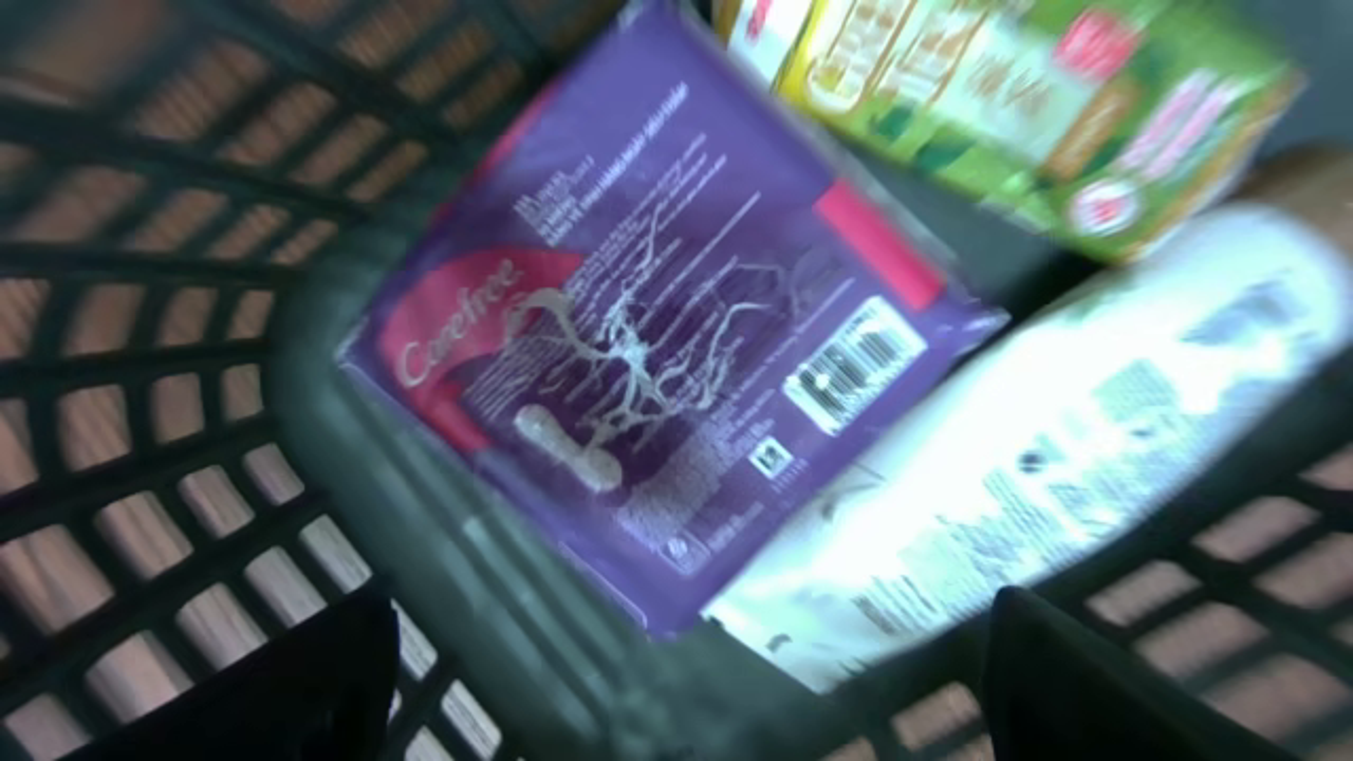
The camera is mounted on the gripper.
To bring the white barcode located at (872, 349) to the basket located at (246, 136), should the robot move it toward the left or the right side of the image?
left
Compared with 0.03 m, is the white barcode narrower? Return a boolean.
True
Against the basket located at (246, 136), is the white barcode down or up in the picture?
down
